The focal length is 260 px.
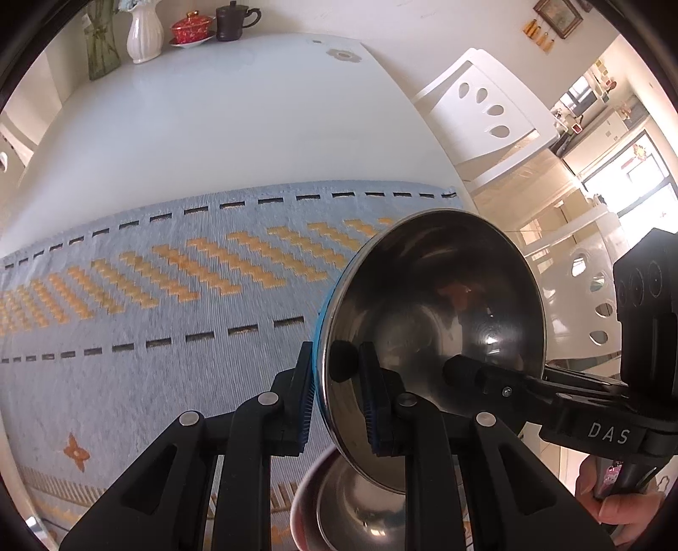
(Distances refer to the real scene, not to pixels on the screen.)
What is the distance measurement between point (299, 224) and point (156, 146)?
0.735 feet

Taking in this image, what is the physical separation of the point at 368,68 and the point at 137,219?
1.784ft

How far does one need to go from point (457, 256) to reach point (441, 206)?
22.2 centimetres

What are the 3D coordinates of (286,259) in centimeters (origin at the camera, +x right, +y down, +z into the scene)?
(-4.5, -2.1, 23.5)

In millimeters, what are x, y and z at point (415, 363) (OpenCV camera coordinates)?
(45, 45, 138)

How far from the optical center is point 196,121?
26.4 centimetres

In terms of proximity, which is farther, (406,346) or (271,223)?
(271,223)

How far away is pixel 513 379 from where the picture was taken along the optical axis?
9.0cm

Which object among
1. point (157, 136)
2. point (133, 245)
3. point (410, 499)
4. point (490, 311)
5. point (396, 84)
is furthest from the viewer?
point (396, 84)

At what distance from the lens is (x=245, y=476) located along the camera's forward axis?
4.5 cm

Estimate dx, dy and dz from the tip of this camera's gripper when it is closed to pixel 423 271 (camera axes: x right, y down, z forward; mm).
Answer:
(47, -41, 2)

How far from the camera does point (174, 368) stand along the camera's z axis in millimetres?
177

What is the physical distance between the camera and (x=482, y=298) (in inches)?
5.08

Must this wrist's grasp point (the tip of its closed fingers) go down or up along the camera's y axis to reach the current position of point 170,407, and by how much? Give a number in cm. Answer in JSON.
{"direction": "down", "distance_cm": 6.8}

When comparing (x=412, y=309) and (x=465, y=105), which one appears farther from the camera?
(x=465, y=105)

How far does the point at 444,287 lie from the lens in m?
0.136

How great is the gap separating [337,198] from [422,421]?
247 millimetres

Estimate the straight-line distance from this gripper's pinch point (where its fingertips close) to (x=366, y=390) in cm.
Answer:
4.7

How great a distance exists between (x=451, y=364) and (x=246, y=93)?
16.82 inches

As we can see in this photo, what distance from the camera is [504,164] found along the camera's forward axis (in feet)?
1.485

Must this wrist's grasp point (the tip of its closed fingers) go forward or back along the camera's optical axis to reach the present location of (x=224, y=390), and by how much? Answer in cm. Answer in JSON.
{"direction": "forward", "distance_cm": 5.4}

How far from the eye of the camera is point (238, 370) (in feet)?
0.633

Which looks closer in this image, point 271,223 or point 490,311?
point 490,311

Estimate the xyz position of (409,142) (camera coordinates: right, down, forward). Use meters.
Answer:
(0.114, -0.218, 0.350)

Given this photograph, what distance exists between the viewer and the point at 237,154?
261 millimetres

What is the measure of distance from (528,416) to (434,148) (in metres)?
0.407

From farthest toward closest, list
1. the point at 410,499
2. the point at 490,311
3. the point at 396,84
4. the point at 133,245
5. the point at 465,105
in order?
the point at 465,105 → the point at 396,84 → the point at 133,245 → the point at 490,311 → the point at 410,499
